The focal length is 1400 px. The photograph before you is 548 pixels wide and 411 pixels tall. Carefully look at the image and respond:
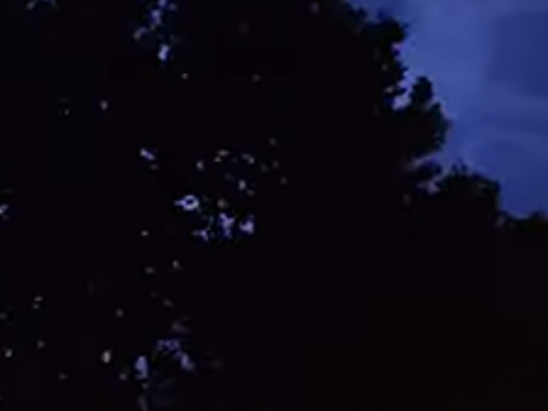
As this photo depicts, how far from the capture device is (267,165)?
52.6 ft

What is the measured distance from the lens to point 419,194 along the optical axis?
18.2m

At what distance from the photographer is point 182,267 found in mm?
15360

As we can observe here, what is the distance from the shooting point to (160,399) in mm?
15138

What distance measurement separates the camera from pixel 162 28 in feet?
52.7

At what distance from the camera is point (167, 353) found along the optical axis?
15374 mm

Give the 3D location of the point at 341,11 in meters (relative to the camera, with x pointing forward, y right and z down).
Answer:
(16.92, 0.77, -2.29)

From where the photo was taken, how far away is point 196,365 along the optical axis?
15579mm

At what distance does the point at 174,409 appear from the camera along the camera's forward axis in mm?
15250

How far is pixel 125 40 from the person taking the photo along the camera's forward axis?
15.3 meters

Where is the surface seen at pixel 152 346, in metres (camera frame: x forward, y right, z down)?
(15.12, -1.31, 1.52)
